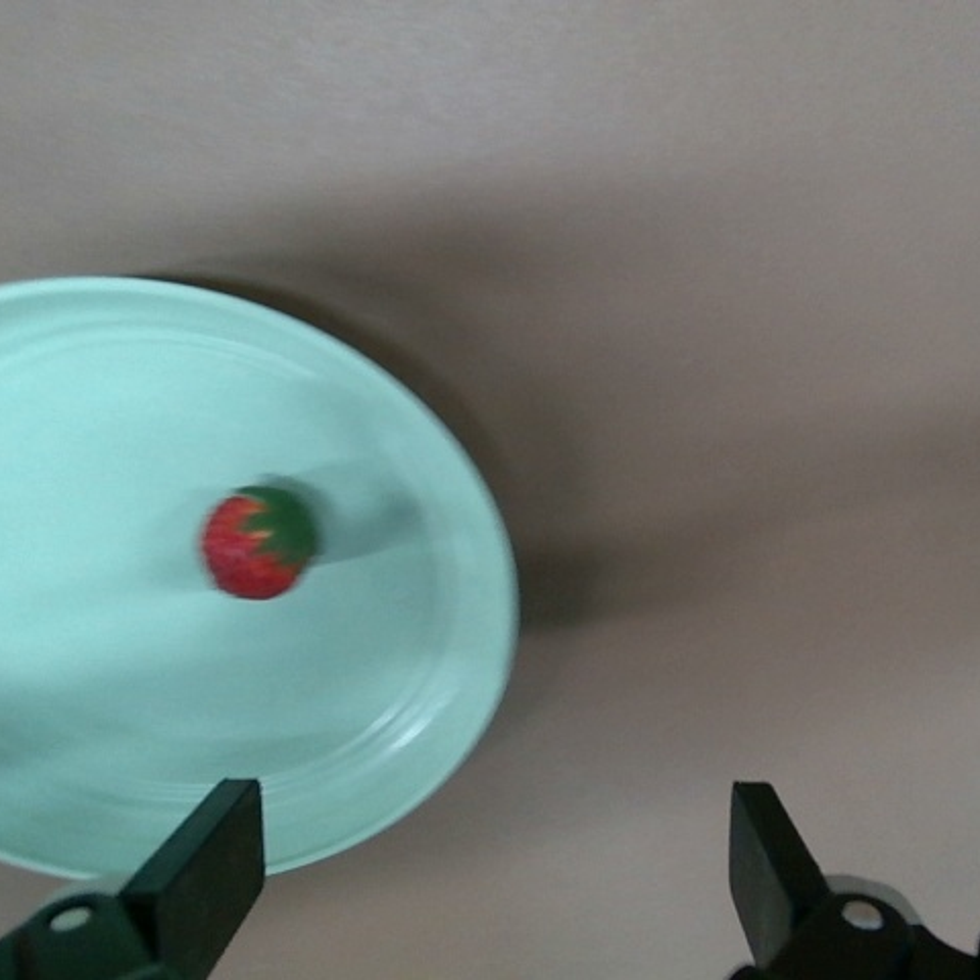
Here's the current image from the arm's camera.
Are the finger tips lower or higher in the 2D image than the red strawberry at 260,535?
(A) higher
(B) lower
B
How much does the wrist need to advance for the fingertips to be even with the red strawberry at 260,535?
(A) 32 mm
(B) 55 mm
B
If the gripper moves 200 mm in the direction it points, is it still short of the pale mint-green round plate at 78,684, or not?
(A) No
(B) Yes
A
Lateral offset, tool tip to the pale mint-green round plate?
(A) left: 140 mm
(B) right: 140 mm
A
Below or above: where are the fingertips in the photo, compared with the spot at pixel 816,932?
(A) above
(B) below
A
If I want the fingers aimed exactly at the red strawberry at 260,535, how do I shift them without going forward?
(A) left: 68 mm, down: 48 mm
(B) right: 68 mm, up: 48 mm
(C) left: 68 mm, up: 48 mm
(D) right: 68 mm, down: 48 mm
C
